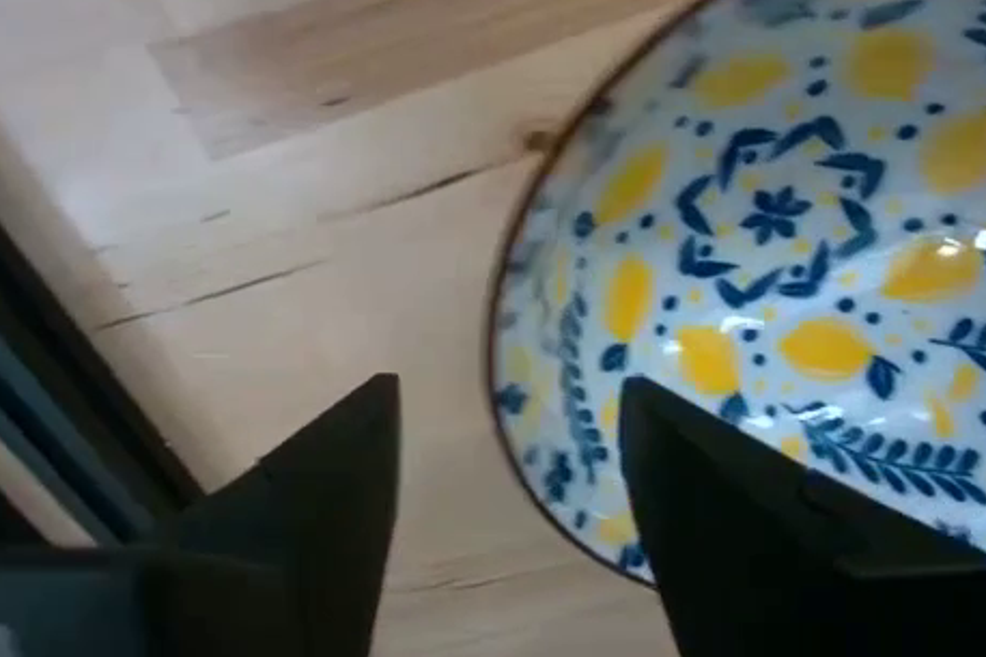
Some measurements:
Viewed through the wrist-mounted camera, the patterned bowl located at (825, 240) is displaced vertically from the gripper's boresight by 0.018 m up.
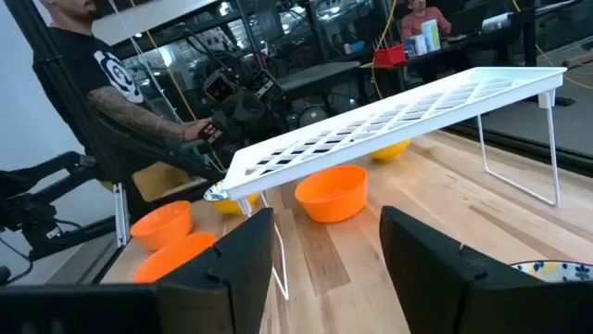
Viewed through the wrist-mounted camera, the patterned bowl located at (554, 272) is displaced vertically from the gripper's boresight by 0.089 m down.
